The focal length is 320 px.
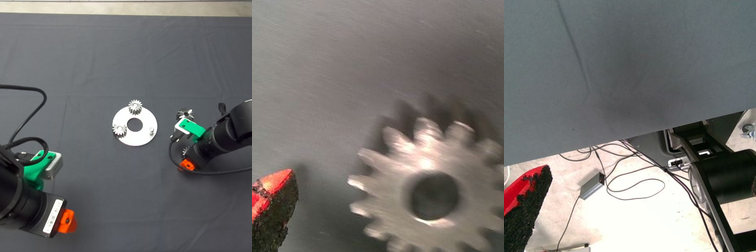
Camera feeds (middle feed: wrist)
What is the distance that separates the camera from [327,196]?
0.388 ft

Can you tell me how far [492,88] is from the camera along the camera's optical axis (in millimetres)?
96

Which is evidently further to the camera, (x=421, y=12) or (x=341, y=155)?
(x=341, y=155)

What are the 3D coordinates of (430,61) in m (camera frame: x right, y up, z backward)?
(0.016, 0.020, -0.095)

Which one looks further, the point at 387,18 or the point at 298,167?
the point at 298,167

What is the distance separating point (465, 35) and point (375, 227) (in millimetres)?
62

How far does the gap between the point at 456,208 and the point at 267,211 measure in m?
0.049

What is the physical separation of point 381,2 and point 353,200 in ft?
0.226

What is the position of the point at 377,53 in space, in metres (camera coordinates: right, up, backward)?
(0.000, 0.022, -0.097)

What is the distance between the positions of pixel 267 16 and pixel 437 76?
2.16 inches

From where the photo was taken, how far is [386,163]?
0.083m

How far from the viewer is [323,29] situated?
96 mm

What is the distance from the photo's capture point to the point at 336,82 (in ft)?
0.334

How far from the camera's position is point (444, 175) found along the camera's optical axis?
0.306 ft

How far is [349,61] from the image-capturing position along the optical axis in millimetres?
99

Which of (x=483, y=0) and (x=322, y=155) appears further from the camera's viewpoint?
(x=322, y=155)

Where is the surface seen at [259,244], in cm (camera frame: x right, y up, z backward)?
(-2.8, -2.8, -8.2)

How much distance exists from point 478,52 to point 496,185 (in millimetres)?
40

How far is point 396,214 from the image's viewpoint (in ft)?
0.289

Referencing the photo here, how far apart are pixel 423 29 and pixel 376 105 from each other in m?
0.028

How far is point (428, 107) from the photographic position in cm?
10.1
